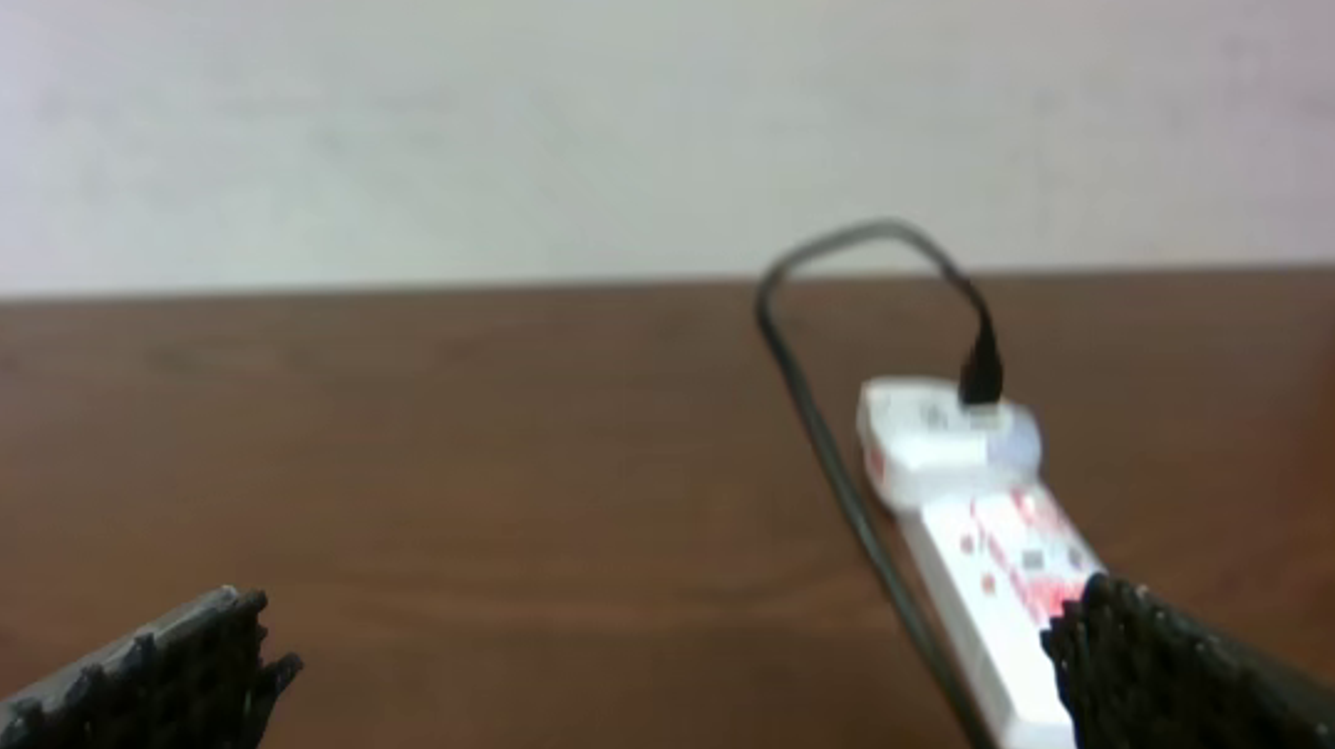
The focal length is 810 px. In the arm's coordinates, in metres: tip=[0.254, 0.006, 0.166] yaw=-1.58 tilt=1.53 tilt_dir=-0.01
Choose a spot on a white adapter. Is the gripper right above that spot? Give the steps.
White adapter: at (996, 546)
Spot straight below the gripper: below the image
Error right in the image ≈ 0.133 m
Error up in the image ≈ 0.189 m
Image right, in the arm's axes = (cos(yaw), sin(yaw)) = (cos(-1.58), sin(-1.58)) = (-0.009, -1.000)
Image up, in the arm's axes = (-sin(yaw), cos(yaw)) = (1.000, -0.009)
Move = error right × image right + error up × image up = 0.133 × (-0.009, -1.000) + 0.189 × (1.000, -0.009) = (0.188, -0.135) m
Goal = tip + move = (0.254, 0.006) + (0.188, -0.135) = (0.442, -0.129) m
Distance to move = √(0.188² + (-0.135)²) = 0.231 m
Lined up (within 0.02 m)? 0.231 ≥ 0.02, so no
